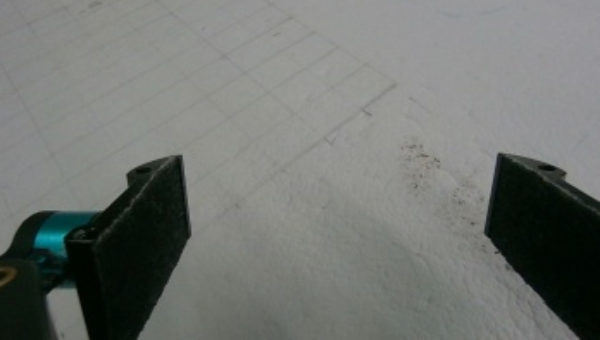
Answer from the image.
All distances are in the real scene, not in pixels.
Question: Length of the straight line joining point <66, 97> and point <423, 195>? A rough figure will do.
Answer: They're about 181 millimetres apart.

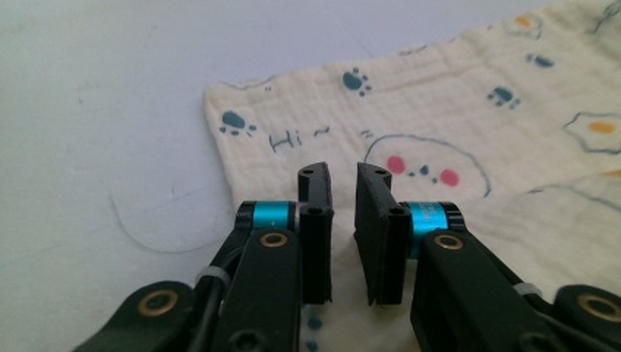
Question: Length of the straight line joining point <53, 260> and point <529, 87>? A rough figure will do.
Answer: They're about 245 millimetres apart.

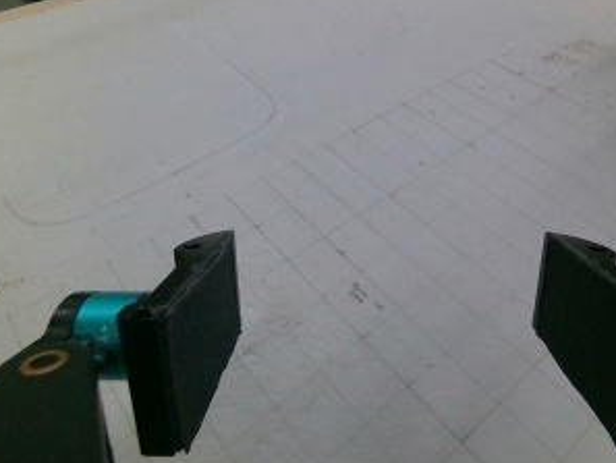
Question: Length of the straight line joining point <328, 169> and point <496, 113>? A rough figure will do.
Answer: They're about 113 millimetres apart.

